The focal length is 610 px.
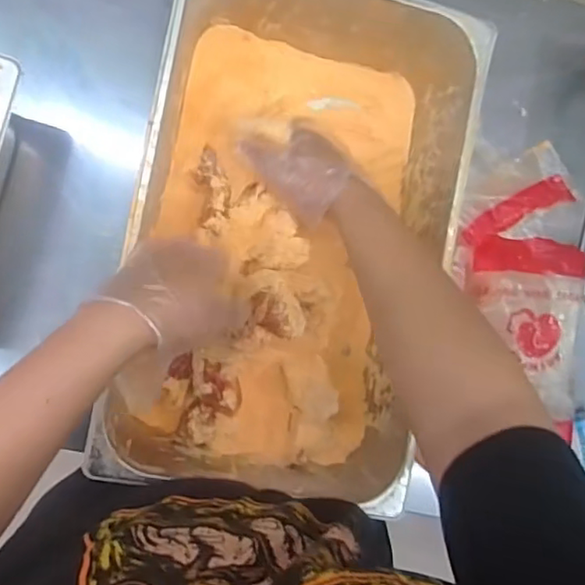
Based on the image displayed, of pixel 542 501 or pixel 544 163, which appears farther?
pixel 544 163

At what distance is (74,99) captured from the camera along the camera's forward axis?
0.696 m

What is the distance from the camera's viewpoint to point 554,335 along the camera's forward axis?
74.6cm

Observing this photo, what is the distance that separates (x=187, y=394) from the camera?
0.672m

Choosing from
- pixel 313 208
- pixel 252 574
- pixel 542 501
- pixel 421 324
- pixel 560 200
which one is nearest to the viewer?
pixel 252 574

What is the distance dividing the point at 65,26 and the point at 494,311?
61.1 centimetres

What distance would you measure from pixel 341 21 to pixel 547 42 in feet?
1.045

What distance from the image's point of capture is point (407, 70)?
0.706 m

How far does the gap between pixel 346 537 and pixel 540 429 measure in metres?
0.150

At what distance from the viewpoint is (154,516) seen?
0.417m

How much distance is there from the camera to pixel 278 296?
2.061 ft

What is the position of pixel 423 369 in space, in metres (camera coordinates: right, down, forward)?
(0.104, 0.061, 0.484)

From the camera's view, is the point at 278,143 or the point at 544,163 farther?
the point at 544,163

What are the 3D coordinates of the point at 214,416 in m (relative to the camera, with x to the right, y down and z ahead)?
(-0.087, 0.137, 0.667)

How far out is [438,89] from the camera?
703 mm

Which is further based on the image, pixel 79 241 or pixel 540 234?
pixel 540 234

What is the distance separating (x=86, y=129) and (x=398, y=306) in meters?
0.431

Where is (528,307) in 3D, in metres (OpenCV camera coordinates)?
(0.284, 0.018, 0.745)

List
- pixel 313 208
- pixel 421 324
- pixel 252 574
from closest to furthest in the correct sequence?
pixel 252 574 < pixel 421 324 < pixel 313 208

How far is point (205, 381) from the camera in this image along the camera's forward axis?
2.172 ft

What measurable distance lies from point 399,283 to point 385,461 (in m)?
0.231

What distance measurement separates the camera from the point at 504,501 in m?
0.402

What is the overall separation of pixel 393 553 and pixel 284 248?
40.0 centimetres
